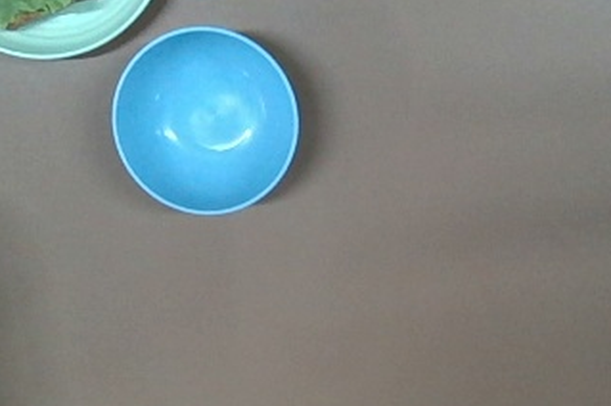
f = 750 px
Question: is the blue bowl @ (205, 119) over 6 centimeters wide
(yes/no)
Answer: Yes

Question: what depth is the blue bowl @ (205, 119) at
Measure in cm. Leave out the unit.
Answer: 58.6

